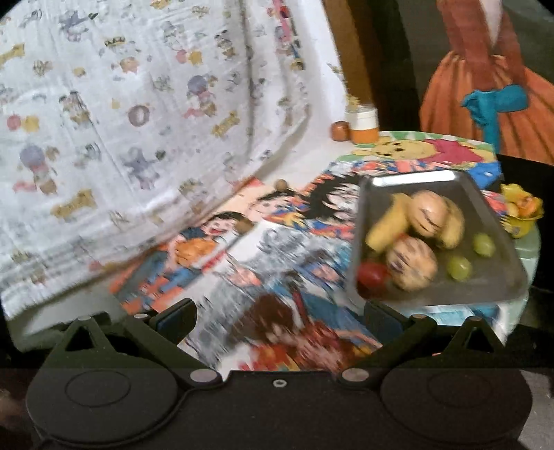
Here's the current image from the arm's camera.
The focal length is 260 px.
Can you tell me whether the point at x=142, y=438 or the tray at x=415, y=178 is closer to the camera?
point at x=142, y=438
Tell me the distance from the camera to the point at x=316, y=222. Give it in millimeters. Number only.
389
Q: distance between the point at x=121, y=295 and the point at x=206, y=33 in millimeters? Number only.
485
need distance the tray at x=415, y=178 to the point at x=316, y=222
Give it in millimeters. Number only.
201
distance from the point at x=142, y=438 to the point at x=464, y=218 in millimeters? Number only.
386
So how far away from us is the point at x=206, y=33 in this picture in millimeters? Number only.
354
